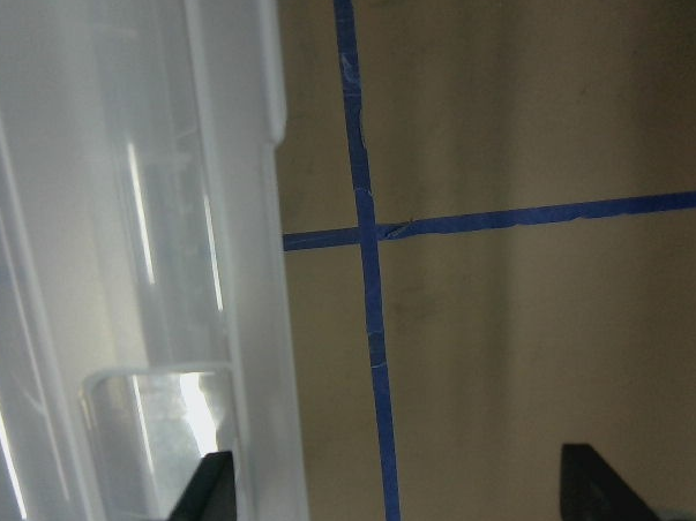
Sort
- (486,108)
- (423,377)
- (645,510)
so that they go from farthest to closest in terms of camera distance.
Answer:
(423,377) > (486,108) > (645,510)

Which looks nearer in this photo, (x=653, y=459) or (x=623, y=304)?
(x=623, y=304)

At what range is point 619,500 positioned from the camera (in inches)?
4.46

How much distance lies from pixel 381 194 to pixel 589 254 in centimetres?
12.9

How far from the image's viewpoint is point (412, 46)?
283mm

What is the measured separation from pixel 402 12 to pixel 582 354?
9.01 inches

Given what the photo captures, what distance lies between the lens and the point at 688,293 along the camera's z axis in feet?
1.062

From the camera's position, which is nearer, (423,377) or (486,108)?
(486,108)

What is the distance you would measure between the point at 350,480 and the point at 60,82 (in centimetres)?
29.0

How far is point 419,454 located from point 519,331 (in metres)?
0.106

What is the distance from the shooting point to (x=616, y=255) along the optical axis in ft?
1.038

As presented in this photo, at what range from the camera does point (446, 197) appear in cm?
30.6

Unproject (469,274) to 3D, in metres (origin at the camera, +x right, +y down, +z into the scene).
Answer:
(0.072, 0.009, 0.319)

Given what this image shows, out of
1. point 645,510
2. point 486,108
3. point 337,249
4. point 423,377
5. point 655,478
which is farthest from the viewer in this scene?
point 655,478

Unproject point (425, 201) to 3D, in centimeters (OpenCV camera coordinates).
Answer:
(4.4, -3.4, 30.6)

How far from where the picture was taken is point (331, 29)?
28.0 cm

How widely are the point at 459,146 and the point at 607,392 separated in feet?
0.613

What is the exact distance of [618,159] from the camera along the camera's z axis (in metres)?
0.301

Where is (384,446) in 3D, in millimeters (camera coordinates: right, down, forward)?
(24, 122, 351)

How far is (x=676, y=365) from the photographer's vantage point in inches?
13.28

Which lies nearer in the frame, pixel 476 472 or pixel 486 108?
pixel 486 108

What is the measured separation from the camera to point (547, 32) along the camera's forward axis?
282mm

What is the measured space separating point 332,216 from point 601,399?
0.210 metres
